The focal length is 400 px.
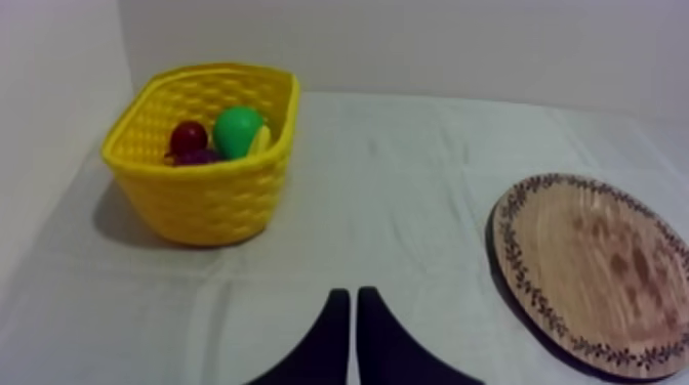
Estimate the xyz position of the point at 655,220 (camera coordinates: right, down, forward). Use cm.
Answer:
(45.4, 3.6, 44.5)

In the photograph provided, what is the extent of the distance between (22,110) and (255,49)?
38.6 cm

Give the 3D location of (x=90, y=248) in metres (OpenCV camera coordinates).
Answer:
(-0.295, 0.061, 0.391)

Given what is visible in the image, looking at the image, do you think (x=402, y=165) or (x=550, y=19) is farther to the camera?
(x=550, y=19)

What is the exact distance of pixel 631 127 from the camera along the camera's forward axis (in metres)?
0.67

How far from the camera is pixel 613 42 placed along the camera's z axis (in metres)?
0.60

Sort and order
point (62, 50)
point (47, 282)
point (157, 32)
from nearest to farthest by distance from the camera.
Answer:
point (47, 282)
point (62, 50)
point (157, 32)

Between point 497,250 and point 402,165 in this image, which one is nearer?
point 497,250

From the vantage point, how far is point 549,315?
1.056 feet

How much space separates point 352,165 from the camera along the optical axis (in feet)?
1.67

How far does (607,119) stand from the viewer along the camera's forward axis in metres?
0.68

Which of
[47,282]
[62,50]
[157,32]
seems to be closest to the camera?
[47,282]

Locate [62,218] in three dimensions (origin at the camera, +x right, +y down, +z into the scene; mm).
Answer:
(-371, 30, 424)

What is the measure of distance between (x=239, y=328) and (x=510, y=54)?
617mm

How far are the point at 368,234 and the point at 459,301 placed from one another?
4.71 inches

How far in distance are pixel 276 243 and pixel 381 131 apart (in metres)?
0.26

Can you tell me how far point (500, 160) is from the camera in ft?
1.73

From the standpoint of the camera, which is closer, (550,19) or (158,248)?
(158,248)

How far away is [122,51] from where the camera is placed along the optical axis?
23.04 inches

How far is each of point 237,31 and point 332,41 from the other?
159 mm

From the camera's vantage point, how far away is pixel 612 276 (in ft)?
1.22

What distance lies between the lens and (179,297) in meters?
0.35

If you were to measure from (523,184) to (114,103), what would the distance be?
0.65 meters
